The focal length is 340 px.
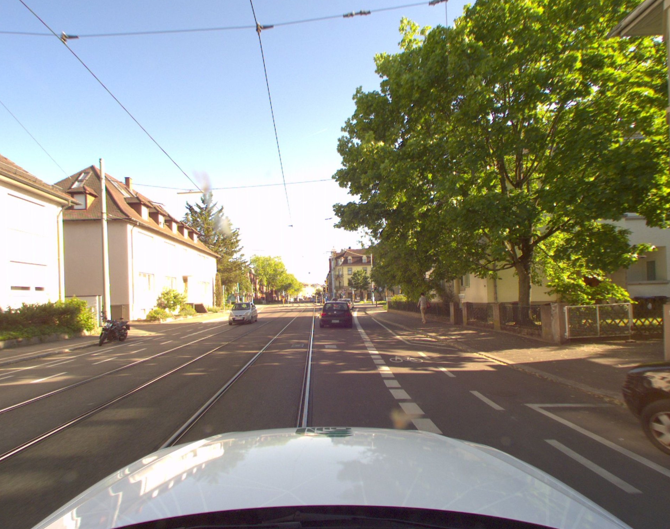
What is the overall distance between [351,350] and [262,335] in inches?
220

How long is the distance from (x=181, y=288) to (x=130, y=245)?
32.0 ft

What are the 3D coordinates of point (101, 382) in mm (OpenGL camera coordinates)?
(-4756, -2354, -6528)

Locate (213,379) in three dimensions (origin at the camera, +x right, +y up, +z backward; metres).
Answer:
(-2.36, -2.22, -6.37)

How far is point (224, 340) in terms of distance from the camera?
13.0 meters

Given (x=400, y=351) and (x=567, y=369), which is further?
(x=400, y=351)

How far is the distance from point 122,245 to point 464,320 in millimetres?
23193

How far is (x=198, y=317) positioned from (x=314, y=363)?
27.1 metres

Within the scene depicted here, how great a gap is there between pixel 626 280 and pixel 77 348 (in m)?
24.9

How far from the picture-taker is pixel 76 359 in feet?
32.2

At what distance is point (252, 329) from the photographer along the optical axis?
17.8 meters

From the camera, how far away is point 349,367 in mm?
7304

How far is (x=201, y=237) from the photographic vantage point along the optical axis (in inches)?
1981

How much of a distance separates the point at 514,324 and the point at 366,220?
21.2 feet

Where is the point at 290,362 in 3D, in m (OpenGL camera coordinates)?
(-1.08, -2.35, -8.04)

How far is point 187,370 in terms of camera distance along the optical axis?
735cm

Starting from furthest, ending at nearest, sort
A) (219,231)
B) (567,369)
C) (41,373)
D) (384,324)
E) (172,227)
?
(219,231)
(172,227)
(384,324)
(41,373)
(567,369)

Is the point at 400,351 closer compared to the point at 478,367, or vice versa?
the point at 478,367

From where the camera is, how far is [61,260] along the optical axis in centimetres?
1755

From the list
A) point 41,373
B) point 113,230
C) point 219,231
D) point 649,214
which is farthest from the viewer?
point 219,231

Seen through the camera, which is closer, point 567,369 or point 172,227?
point 567,369

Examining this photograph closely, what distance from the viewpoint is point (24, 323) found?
1288 cm

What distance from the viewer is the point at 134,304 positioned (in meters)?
24.2
